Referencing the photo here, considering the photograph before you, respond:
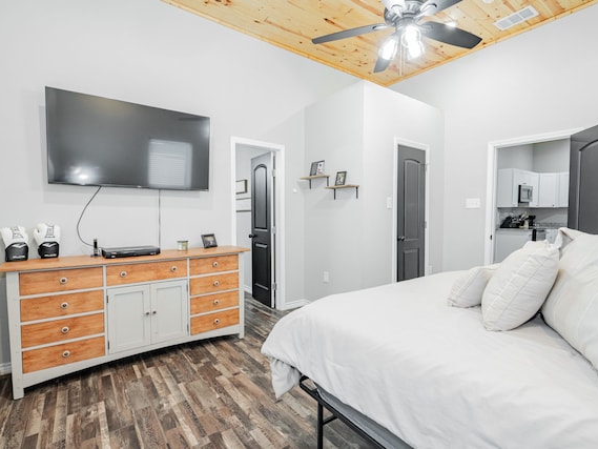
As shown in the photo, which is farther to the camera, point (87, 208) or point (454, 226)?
point (454, 226)

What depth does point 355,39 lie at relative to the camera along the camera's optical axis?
380cm

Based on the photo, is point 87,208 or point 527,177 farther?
point 527,177

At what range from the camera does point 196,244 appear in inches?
133

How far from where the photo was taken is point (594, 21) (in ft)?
10.3

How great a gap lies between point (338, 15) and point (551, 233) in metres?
4.96

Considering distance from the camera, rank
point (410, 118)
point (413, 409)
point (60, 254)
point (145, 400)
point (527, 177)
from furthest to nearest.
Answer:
point (527, 177)
point (410, 118)
point (60, 254)
point (145, 400)
point (413, 409)

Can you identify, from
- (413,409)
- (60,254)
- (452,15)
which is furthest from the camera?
(452,15)

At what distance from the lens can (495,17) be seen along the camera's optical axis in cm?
338

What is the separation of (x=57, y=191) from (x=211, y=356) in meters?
1.93

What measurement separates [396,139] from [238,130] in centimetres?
194

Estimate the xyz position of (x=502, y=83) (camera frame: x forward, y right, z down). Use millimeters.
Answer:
(3854, 2531, -1747)

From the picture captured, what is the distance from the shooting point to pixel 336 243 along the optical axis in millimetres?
3853

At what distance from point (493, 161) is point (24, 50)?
4.96 m

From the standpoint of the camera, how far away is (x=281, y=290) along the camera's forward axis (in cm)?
409

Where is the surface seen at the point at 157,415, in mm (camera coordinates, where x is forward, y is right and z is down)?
(1960, -887, 1197)

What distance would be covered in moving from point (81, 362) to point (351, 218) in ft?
9.31

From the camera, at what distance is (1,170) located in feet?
8.03

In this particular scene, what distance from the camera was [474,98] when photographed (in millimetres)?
4127

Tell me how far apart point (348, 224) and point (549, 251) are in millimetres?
2503

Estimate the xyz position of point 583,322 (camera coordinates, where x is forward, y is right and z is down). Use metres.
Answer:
(1.00, 0.92, 0.31)

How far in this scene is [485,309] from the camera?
4.39 feet
